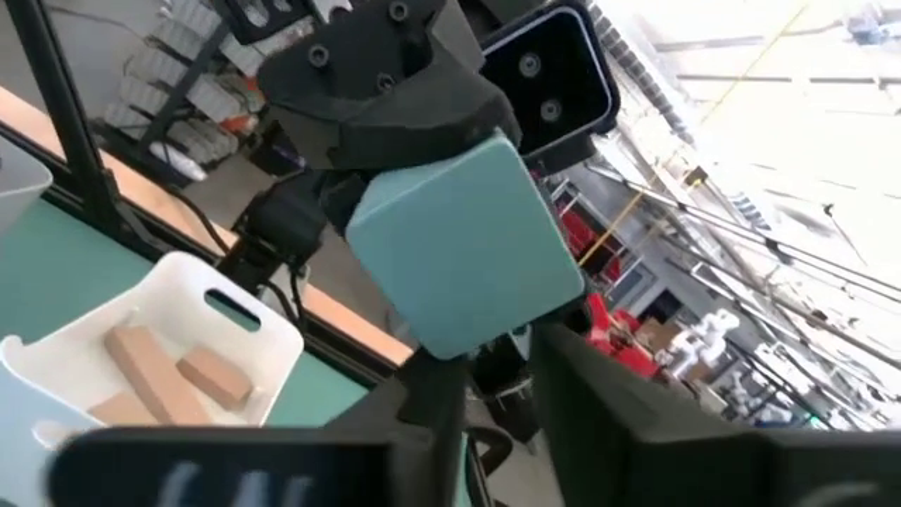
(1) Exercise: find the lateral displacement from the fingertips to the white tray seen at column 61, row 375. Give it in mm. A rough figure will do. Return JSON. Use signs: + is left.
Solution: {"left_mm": 288}
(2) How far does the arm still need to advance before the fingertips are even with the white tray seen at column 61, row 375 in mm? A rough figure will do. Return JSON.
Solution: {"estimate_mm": 174}
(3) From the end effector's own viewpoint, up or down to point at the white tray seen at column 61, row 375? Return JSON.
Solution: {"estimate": "down"}
